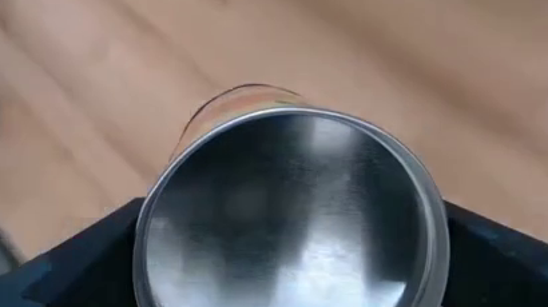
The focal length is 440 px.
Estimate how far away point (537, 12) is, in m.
0.368
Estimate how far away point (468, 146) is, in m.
0.379
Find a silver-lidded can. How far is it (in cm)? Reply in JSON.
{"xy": [290, 263], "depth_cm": 8.7}
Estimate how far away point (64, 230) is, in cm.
52.8
